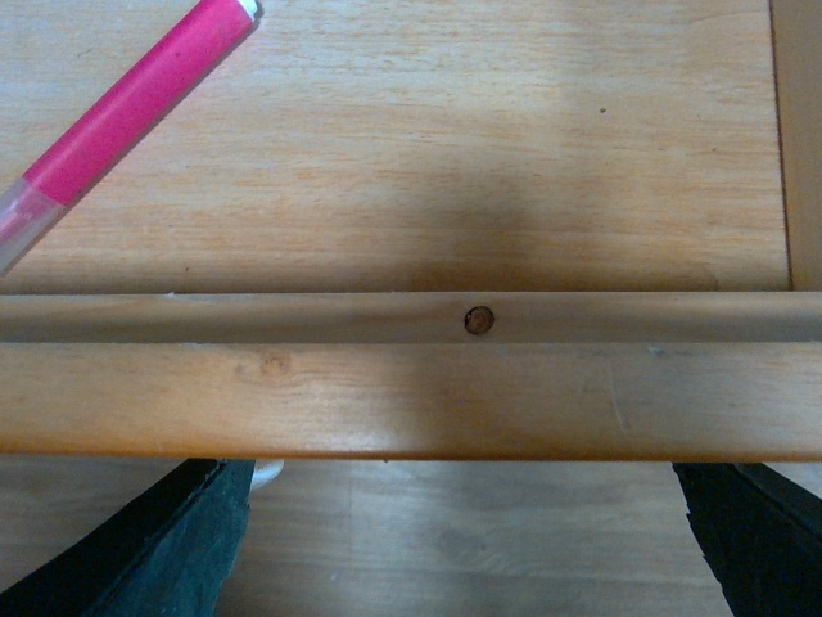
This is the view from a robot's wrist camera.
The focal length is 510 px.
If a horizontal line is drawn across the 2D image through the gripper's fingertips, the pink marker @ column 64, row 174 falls above it.
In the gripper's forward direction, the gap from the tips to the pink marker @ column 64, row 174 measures 7 cm.
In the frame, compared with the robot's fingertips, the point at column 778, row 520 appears lower.
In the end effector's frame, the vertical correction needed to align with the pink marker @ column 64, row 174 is 3 cm up.
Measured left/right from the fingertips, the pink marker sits 11 cm to the left.
